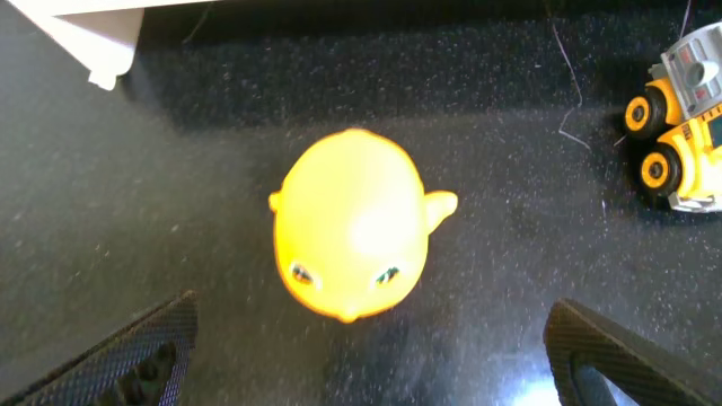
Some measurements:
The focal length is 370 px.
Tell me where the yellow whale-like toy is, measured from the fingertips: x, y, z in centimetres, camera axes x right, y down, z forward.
(0.0, -2.8, 2.4)

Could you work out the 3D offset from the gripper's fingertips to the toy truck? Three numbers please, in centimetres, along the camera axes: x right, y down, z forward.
(19.8, -8.3, 12.1)

